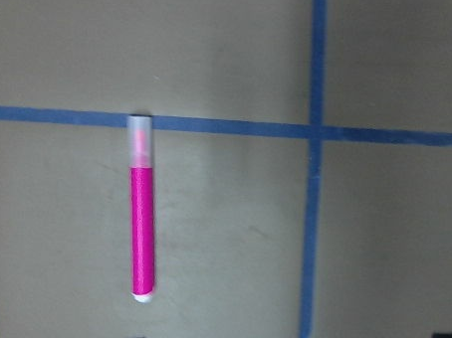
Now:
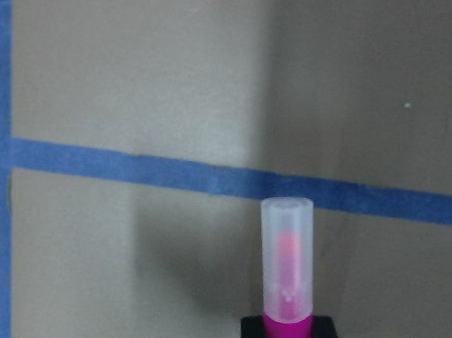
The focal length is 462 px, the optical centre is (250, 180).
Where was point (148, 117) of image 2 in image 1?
[46, 92]
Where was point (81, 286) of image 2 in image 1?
[20, 177]
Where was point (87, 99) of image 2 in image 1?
[17, 86]
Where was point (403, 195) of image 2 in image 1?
[165, 120]
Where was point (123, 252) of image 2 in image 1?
[39, 158]
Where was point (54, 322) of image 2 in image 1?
[8, 197]
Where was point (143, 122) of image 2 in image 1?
[44, 95]
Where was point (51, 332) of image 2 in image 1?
[7, 203]
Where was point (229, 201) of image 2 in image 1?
[87, 129]
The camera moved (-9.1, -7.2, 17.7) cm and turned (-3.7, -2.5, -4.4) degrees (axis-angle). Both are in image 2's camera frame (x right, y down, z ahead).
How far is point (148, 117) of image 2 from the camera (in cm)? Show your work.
Same point in image 1: (46, 92)
Lens distortion: small
With the camera's turn undone = (46, 92) rotated by (3.7, 2.5, 4.4) degrees = (75, 48)
Disparity in x = 75 - 148 = -73 px
Pixels from centre = 75 - 250 = -175 px
Depth = (focal length · move right - pixels from centre · move ahead) / disparity = (462 · (-9.1) - (-175) · 17.7) / (-73) = (-4204.2 - (-3097.5)) / (-73) = -1106.7 / (-73) = 15.2 cm
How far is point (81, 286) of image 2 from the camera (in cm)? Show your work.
Same point in image 1: (20, 177)
Lens distortion: small
With the camera's turn undone = (20, 177) rotated by (3.7, 2.5, 4.4) degrees = (46, 131)
Disparity in y = 131 - 286 = -155 px
Pixels from centre = 131 - 180 = -49 px
Depth = (focal length · move down - pixels from centre · move ahead) / disparity = (462 · (-7.2) - (-49) · 17.7) / (-155) = (-3326.4 - (-867.3)) / (-155) = -2459.1 / (-155) = 15.9 cm
